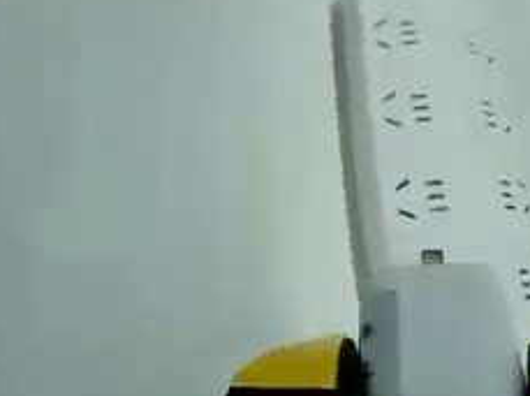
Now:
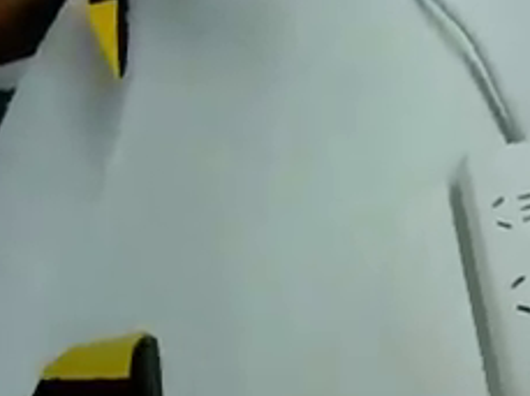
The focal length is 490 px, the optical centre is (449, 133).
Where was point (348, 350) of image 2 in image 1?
[212, 147]
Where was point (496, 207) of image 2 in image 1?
[377, 27]
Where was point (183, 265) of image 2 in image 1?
[60, 50]
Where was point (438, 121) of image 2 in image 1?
out of view
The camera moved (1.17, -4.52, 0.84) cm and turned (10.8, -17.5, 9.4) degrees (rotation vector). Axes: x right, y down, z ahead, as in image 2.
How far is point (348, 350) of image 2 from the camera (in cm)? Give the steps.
Match in image 1: (212, 147)
Lens distortion: too large to triangulate
Depth ≈ 21.8 cm
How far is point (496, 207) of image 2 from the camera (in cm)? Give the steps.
Match in image 1: (377, 27)
Lens distortion: small
Corrected for the turn = (377, 27) rotated by (-10.8, 17.5, -9.4) degrees = (519, 122)
Parallax in y = 122 − 207 = -85 px
Pixels from centre = 122 − 133 = -11 px
Depth = (focal length × move down − pixels from centre × move ahead) / parallax = (490 × (-4.52) − (-11) × 0.84) / (-85) = (-2214.8 − (-9.24)) / (-85) = -2205.56 / (-85) = 25.9 cm
